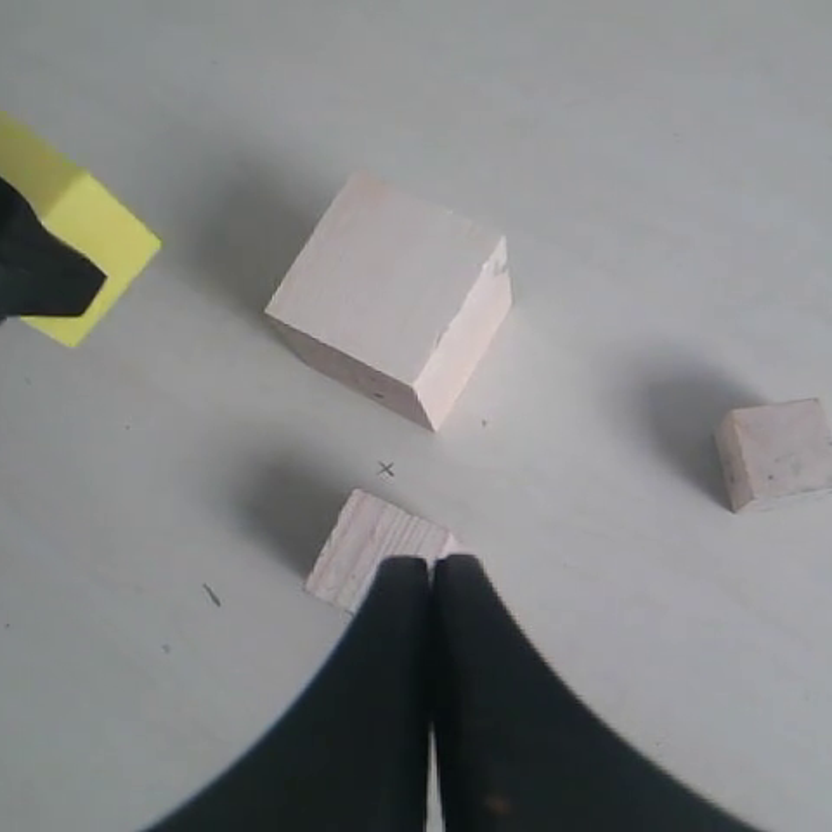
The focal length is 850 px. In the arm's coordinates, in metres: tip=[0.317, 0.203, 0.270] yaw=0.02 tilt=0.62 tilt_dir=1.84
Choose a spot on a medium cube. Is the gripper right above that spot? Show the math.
Medium cube: at (375, 529)
Where the gripper would land: (521, 606)
Error right in the picture: about -0.060 m
Error up in the picture: about 0.032 m
Picture right, in the arm's axes = (cos(yaw), sin(yaw)) = (cos(0.02), sin(0.02)) = (1.000, 0.020)
Picture up, in the arm's axes = (-sin(yaw), cos(yaw)) = (-0.020, 1.000)
Move = error right * picture right + error up * picture up = -0.060 * (1.000, 0.020) + 0.032 * (-0.020, 1.000) = (-0.061, 0.031) m
New position = tip + move = (0.317, 0.203) + (-0.061, 0.031) = (0.256, 0.234) m
Distance to move = sqrt((-0.061)^2 + 0.031^2) = 0.068 m
Lined up (within 0.02 m)? 0.068 >= 0.02, so no
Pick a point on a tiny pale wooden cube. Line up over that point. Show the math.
Tiny pale wooden cube: at (779, 455)
Where the gripper would land: (521, 606)
Error right in the picture: about 0.112 m
Error up in the picture: about 0.065 m
Picture right, in the arm's axes = (cos(yaw), sin(yaw)) = (cos(0.02), sin(0.02)) = (1.000, 0.020)
Picture up, in the arm's axes = (-sin(yaw), cos(yaw)) = (-0.020, 1.000)
Move = error right * picture right + error up * picture up = 0.112 * (1.000, 0.020) + 0.065 * (-0.020, 1.000) = (0.111, 0.067) m
New position = tip + move = (0.317, 0.203) + (0.111, 0.067) = (0.428, 0.270) m
Distance to move = sqrt(0.111^2 + 0.067^2) = 0.130 m
Already lined up (within 0.02 m)? 0.130 >= 0.02, so no
